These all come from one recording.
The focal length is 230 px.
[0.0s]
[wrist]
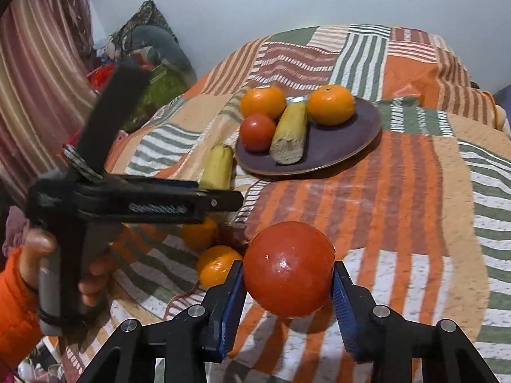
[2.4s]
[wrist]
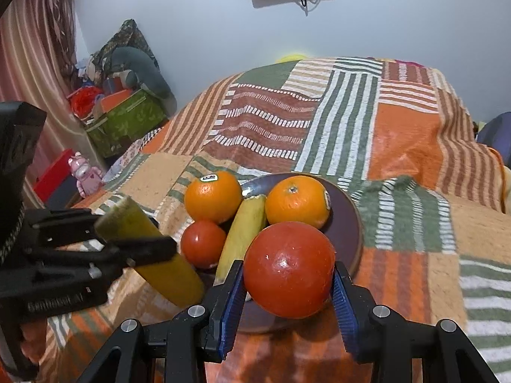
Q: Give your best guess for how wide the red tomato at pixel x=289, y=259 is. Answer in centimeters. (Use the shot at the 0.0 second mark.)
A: 4.1 centimetres
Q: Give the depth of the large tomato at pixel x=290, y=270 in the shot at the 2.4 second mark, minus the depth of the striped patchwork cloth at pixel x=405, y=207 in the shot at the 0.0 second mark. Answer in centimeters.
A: -9.2 centimetres
